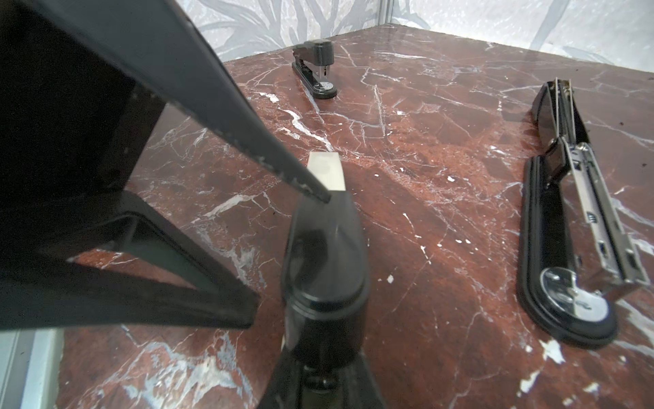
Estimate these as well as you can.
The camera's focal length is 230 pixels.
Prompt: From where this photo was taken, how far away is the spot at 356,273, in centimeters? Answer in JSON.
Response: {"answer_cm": 6.8}

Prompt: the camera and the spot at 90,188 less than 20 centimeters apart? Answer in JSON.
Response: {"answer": true}

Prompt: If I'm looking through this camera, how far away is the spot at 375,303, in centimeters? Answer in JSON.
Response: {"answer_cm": 13.8}

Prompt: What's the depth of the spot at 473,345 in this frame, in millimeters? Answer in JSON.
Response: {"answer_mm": 121}

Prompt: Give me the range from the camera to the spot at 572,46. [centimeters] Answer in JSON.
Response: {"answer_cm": 41.4}

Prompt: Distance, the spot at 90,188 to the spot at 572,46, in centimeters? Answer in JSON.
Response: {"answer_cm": 68.4}

